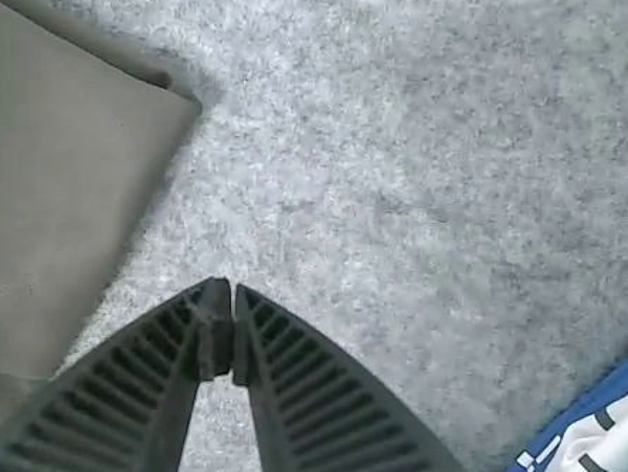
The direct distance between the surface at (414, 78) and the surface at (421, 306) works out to 0.078 metres.
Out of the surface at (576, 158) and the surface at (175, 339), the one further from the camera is the surface at (576, 158).
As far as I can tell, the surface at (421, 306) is 0.226 metres from the camera.
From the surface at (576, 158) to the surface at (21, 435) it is 0.186 metres.
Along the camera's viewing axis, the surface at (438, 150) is 0.209 metres out.
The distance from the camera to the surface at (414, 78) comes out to 0.201 metres.
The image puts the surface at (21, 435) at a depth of 0.084 metres.
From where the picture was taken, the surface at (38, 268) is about 0.209 metres away.
